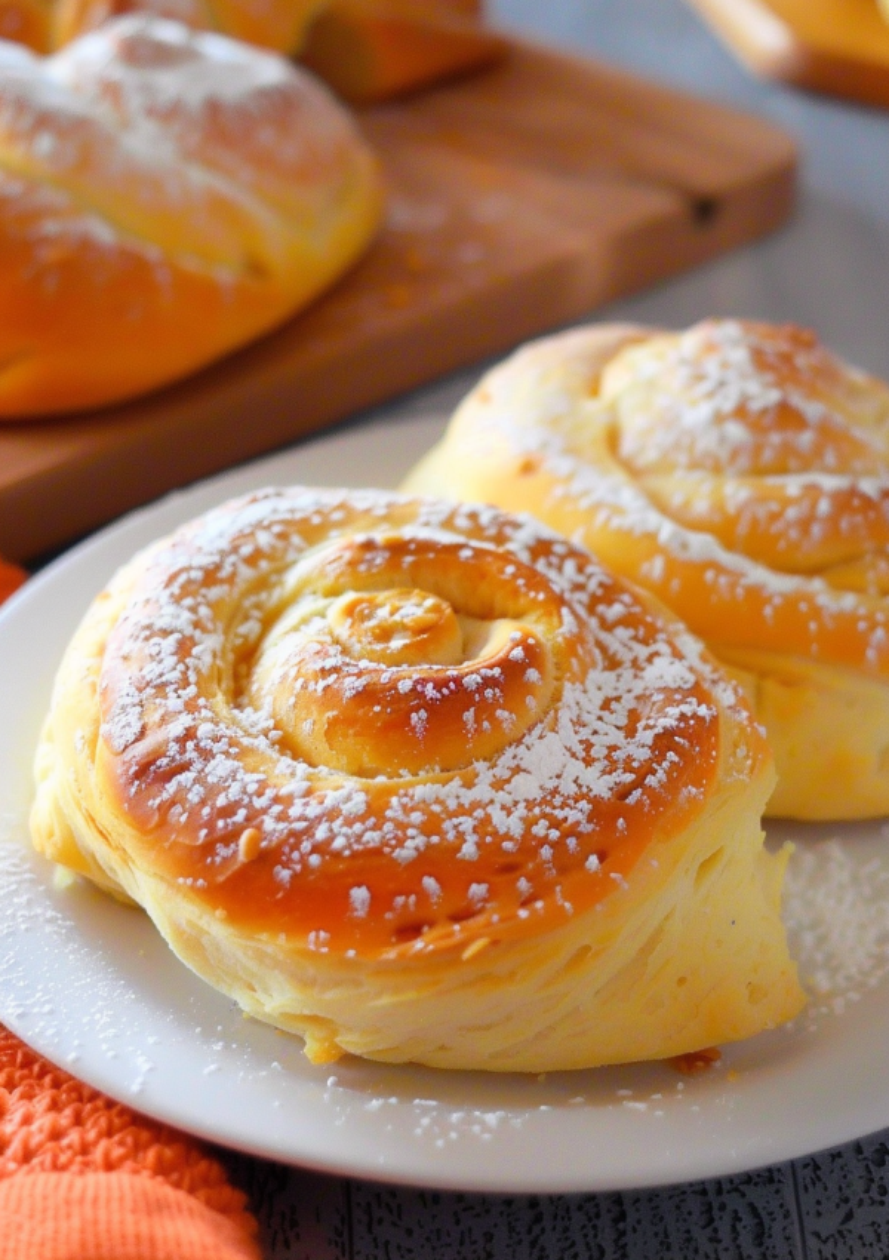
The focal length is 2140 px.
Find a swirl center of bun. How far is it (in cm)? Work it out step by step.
Pixel: (406, 657)
Endpoints: (249, 684), (557, 627)
Span in pixels = sqrt((557 - 249)^2 + (684 - 627)^2) = 313 px
Real span: about 4.6 cm
Depth = focal length * real span / span in pixels = 2140 * 4.6 / 313 = 31.5 cm
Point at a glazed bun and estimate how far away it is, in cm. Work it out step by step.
Pixel: (418, 790)
Endpoints: (68, 648), (786, 945)
Span in pixels = sqrt((786 - 68)^2 + (945 - 648)^2) = 777 px
Real span: about 10.9 cm
Depth = focal length * real span / span in pixels = 2140 * 10.9 / 777 = 30.0 cm
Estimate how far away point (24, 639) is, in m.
0.364
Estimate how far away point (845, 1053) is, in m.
0.300
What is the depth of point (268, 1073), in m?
0.291
